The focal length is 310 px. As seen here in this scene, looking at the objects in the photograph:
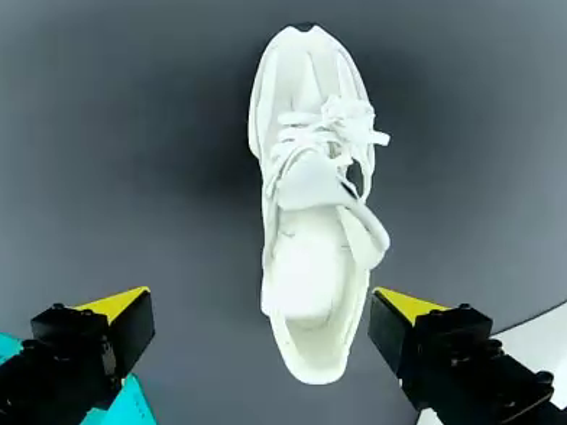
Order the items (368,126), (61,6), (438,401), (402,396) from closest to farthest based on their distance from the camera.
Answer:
(438,401) < (368,126) < (61,6) < (402,396)

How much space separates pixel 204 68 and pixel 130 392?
415mm

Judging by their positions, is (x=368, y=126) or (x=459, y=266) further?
(x=459, y=266)

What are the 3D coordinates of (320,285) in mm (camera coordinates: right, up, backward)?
(31, -62, -254)

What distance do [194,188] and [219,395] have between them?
27.8 centimetres

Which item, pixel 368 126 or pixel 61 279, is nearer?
pixel 368 126

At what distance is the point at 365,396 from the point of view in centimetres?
35.2

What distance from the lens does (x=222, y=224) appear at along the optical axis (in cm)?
29.7

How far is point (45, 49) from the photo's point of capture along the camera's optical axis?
24.9cm

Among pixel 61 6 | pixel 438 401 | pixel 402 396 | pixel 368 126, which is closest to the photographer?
pixel 438 401

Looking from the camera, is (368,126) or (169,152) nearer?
(368,126)

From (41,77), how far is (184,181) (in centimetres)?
23.7

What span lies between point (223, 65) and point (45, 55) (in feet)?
0.78

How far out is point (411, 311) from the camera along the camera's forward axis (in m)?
0.09

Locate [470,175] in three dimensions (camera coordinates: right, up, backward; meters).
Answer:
(0.206, 0.034, -0.288)

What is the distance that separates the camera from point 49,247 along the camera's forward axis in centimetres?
30.6

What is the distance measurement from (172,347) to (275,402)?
154 millimetres

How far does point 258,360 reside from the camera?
0.34 meters

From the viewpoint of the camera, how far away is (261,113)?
0.22 meters

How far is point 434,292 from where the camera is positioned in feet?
1.04

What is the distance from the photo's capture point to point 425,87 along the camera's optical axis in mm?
268

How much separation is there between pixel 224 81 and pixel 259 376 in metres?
0.34

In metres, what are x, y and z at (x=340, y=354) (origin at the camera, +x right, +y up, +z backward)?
(0.045, -0.111, -0.217)
